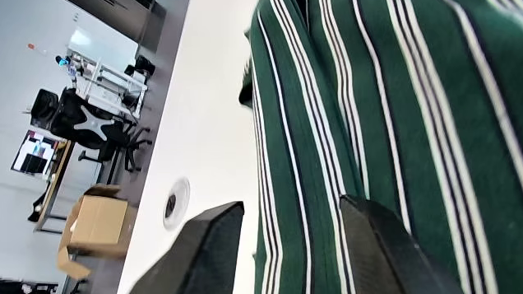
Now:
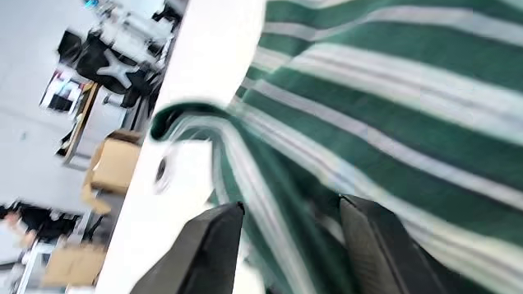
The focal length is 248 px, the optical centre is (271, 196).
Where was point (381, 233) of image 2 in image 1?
on the gripper
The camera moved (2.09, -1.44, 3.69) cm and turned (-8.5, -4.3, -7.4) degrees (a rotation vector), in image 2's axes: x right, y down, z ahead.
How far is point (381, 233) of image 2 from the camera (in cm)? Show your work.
In image 1: it moves with the camera, so can't triangulate
Estimated depth ≈ 6.5 cm
